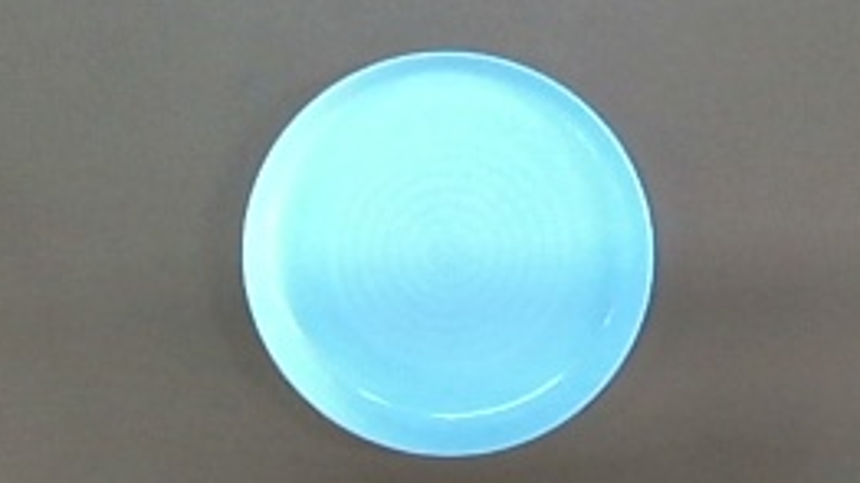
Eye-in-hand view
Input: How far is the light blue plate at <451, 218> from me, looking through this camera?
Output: ~58.6 centimeters
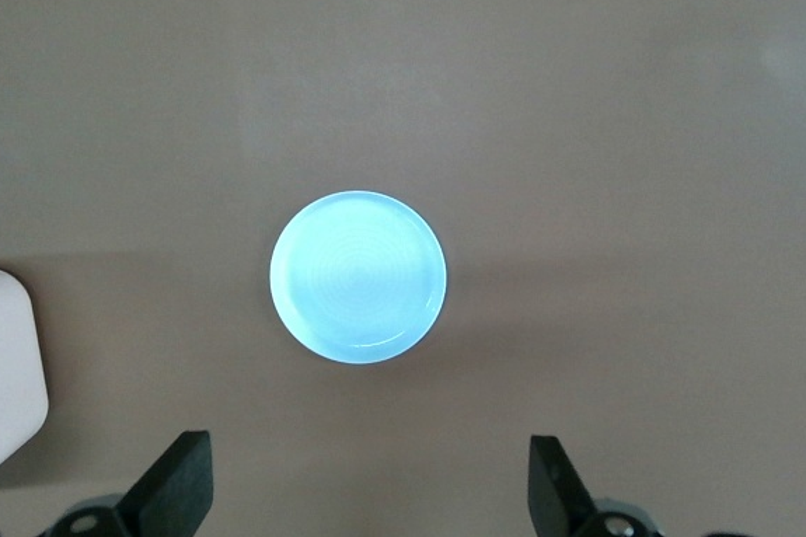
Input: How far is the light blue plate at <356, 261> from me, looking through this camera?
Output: ~58.4 centimeters
